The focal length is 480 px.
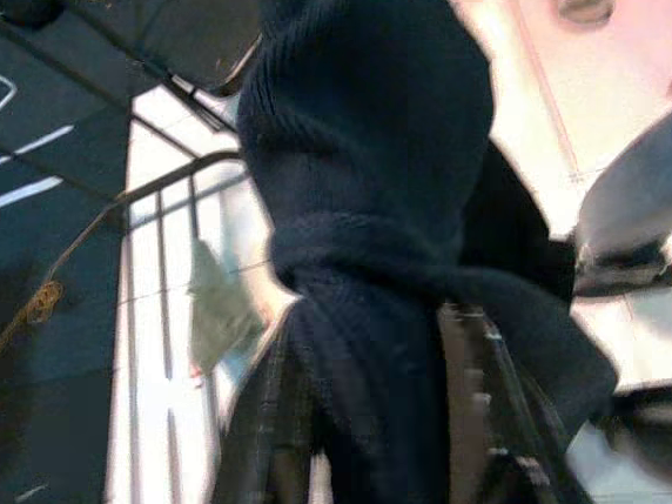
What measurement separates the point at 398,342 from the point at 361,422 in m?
0.01

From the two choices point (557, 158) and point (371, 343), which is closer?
point (371, 343)

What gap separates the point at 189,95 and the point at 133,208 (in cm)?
49.8

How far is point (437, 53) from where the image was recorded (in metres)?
0.12

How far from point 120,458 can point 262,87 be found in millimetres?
1308

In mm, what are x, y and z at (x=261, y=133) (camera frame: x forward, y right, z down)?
(101, -16, -25)

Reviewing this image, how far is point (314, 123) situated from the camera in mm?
98

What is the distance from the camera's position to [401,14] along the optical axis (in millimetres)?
111

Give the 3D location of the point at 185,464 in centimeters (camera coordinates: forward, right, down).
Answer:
(109.6, -34.4, 48.6)

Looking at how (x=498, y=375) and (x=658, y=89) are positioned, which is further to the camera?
(x=658, y=89)

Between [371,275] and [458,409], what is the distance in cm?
2.6

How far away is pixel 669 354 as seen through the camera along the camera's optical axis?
78.6cm

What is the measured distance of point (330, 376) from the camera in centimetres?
7.4

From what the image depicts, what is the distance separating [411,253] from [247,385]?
0.120 feet

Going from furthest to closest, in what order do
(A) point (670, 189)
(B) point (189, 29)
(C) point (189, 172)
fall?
(C) point (189, 172)
(B) point (189, 29)
(A) point (670, 189)

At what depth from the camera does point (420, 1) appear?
116 millimetres

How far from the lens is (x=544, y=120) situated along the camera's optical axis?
1.00 meters

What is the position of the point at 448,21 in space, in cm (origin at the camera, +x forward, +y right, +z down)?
(12.4, 2.9, -6.0)

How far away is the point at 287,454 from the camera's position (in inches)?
2.56

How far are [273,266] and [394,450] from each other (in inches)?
1.71

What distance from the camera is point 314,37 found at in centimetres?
9.9

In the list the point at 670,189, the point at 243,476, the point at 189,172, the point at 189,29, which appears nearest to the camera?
the point at 243,476
